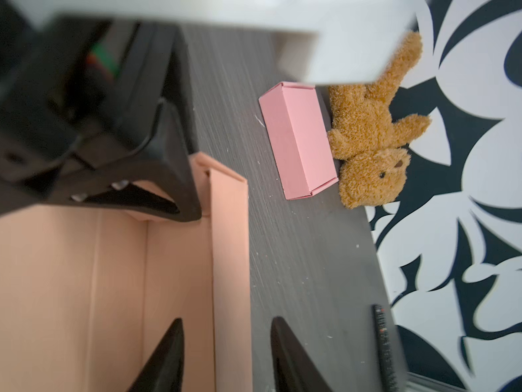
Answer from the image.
1. How much should the end effector move right or left, up or down, and forward or back to get to the box located at (289, 104)? [meters]
right by 0.086, up by 0.060, forward by 0.270
